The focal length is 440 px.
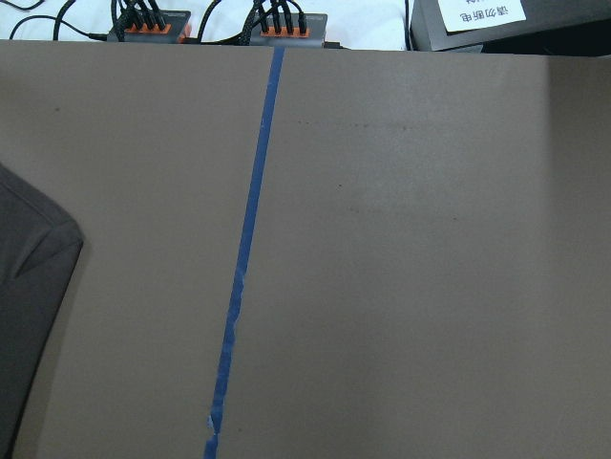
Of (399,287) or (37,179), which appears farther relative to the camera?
(37,179)

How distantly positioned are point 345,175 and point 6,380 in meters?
0.342

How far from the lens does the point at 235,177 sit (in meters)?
0.402

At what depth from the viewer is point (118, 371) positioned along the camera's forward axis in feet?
1.213

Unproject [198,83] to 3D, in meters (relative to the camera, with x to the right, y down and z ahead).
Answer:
(-0.106, -0.141, 0.432)

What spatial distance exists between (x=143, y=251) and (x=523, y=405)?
13.13 inches

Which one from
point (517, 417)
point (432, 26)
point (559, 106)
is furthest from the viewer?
point (432, 26)

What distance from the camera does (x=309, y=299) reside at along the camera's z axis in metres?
0.367

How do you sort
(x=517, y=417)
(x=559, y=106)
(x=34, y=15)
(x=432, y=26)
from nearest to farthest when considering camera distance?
(x=517, y=417) → (x=559, y=106) → (x=432, y=26) → (x=34, y=15)

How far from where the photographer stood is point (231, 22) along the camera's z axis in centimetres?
51.9

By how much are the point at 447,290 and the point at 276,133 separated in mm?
204

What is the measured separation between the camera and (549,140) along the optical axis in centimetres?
37.8

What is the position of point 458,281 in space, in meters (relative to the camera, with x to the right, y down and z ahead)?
(0.123, 0.043, 0.357)

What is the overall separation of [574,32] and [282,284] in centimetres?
35.5

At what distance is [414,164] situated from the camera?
1.267 ft

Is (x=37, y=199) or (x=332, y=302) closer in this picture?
(x=332, y=302)

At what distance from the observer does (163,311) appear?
378 millimetres

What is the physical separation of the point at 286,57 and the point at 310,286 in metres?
0.223

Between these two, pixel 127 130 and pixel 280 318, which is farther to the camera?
pixel 127 130

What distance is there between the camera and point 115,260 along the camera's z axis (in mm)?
396

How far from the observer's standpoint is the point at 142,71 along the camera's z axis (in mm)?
443

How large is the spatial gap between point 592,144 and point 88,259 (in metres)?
0.451

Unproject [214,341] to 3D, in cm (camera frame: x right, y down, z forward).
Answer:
(-7.7, 9.4, 36.7)
